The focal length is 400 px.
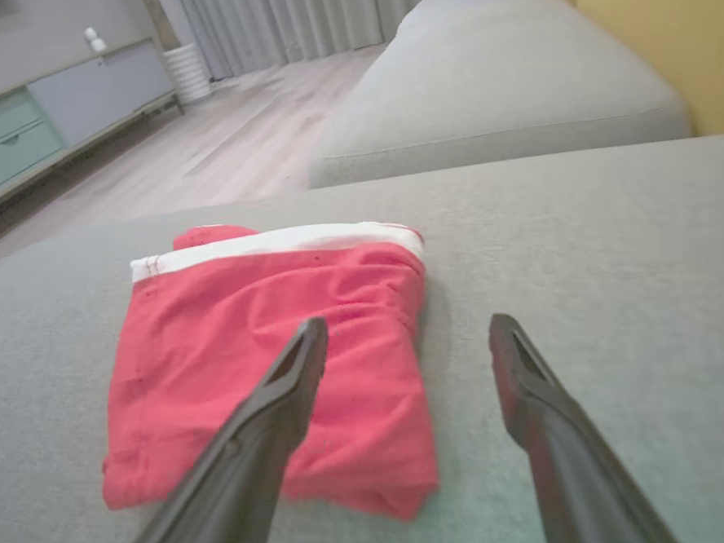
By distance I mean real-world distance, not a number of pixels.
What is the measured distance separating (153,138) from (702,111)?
2.91 meters

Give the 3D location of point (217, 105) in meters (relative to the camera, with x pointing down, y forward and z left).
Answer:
(-1.188, 3.061, 1.030)

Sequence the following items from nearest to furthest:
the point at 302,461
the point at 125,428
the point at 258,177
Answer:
the point at 302,461 → the point at 125,428 → the point at 258,177

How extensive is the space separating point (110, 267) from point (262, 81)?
11.367 ft

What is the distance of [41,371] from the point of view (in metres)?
0.29

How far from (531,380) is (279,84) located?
3.45 meters

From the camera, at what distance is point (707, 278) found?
19.2 centimetres

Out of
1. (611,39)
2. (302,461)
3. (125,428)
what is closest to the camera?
(302,461)

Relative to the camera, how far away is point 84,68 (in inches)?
94.33

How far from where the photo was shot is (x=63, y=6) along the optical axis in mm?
2610

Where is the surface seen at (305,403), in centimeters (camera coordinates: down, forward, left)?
(2.8, 8.6, 1.2)

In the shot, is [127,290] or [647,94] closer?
[127,290]

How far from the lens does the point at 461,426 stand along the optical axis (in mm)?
170

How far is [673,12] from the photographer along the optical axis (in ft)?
1.88

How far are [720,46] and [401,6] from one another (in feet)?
11.39

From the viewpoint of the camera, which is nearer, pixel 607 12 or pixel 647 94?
pixel 647 94

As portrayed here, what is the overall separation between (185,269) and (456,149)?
0.44 meters

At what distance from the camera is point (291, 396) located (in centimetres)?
8.1

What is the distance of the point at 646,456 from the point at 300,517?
14.0cm

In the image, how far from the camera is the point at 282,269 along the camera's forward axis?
219mm

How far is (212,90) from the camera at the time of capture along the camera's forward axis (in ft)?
12.04

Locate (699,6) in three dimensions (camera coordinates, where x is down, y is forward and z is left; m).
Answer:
(-0.355, 0.493, -0.448)

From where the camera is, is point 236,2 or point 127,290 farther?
point 236,2
